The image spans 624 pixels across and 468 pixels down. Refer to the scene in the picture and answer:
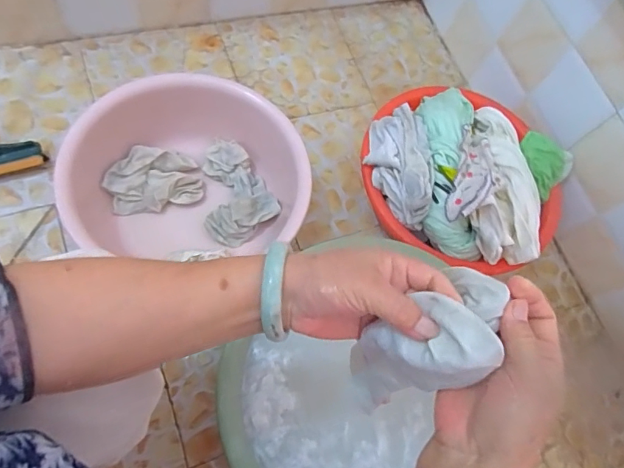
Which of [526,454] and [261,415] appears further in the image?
[261,415]

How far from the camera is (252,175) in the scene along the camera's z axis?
2.925 feet

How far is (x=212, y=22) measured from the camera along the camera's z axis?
104.8cm

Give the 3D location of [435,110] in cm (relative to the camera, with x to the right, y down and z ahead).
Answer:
(23.4, -23.3, 83.3)

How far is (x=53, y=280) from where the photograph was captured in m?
0.301

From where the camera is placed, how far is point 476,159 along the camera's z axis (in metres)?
0.829

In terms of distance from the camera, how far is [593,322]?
92.1cm

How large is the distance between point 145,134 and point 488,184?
0.609m

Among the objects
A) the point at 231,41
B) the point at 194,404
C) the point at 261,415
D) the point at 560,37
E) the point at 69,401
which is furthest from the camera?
the point at 231,41

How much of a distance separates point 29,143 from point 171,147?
0.795ft

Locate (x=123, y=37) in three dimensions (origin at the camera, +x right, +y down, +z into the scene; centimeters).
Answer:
(-41.3, -43.3, 99.5)

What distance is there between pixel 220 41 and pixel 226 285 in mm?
872

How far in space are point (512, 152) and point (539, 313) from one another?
0.572 metres

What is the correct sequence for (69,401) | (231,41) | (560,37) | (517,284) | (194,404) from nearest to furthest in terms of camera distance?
(517,284)
(69,401)
(194,404)
(560,37)
(231,41)

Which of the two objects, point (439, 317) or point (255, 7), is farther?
point (255, 7)

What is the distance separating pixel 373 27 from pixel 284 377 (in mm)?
902

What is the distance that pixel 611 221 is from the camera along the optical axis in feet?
2.706

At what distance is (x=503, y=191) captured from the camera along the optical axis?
0.775m

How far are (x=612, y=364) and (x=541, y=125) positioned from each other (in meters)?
0.521

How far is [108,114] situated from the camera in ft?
2.520

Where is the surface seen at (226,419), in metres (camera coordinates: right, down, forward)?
(-0.116, 0.254, 0.619)

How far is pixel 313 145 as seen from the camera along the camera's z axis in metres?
0.983
